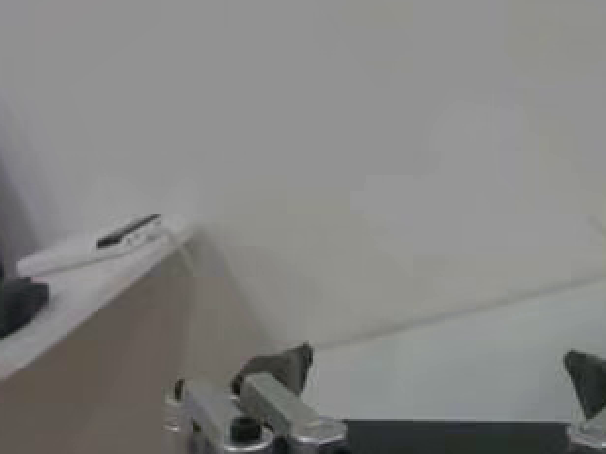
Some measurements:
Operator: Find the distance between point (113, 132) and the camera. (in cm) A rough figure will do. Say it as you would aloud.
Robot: eighty-four centimetres
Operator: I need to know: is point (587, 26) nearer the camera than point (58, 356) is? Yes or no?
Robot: yes
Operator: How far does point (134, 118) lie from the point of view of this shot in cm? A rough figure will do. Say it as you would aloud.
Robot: eighty-three centimetres
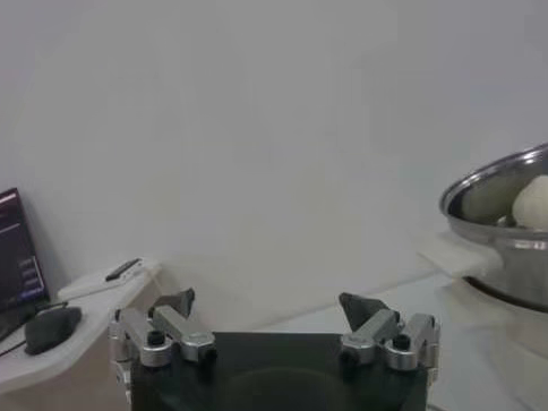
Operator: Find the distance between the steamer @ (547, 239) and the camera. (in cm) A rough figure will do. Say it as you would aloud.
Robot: twenty-nine centimetres
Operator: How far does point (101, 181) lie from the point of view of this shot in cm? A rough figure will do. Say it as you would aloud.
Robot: seventy-five centimetres
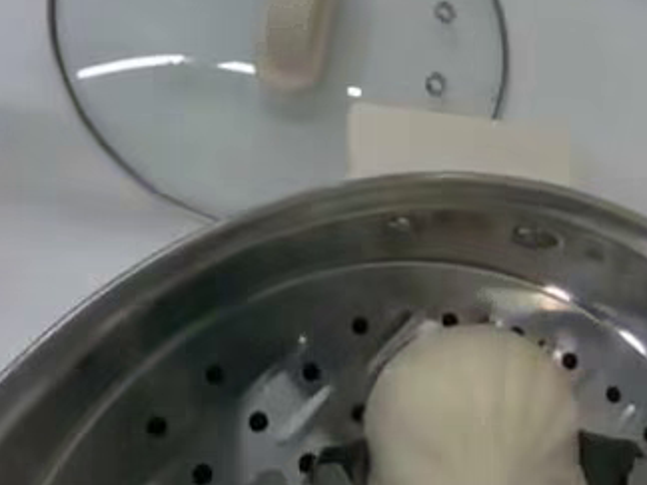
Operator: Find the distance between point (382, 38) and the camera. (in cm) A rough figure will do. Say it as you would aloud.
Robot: forty-six centimetres
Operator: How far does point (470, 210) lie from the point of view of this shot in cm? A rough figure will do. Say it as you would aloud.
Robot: nineteen centimetres
